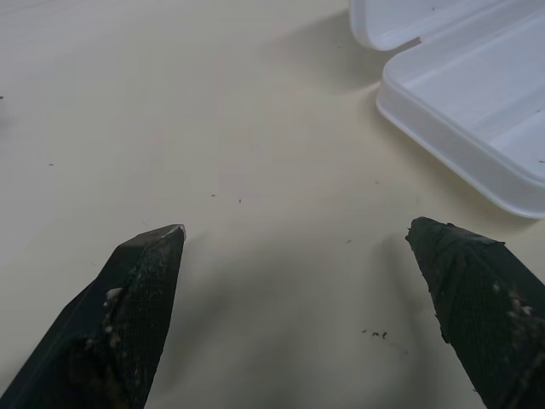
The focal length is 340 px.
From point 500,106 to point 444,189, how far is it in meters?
0.052

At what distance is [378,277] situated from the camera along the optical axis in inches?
4.43

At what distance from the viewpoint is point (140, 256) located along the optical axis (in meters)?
0.073

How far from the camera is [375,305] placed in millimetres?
107

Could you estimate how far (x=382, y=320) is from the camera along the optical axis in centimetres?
10.5

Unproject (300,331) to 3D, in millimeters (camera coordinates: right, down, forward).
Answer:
(8, 39, 104)

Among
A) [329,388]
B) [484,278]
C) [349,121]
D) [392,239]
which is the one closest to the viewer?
[484,278]

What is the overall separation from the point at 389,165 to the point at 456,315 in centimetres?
7.2

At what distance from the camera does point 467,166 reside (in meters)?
0.127

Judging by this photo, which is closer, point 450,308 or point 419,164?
point 450,308

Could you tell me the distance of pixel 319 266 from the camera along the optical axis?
4.54 inches

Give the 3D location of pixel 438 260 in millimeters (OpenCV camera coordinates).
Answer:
(42, 14, 85)

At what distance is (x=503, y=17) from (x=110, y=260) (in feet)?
0.671

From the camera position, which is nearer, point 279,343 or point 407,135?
point 279,343

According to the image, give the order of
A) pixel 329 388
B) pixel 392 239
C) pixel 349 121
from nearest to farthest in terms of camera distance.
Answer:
pixel 329 388, pixel 392 239, pixel 349 121

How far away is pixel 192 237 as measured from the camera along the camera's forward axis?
0.122 m

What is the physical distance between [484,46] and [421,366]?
0.495ft

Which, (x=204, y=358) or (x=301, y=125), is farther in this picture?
(x=301, y=125)

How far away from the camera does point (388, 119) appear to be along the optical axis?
0.146 meters

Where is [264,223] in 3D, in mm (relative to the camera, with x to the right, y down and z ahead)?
(-3, 6, 125)

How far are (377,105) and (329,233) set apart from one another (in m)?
0.067

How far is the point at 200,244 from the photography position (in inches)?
4.73

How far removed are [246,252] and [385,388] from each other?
5.9cm
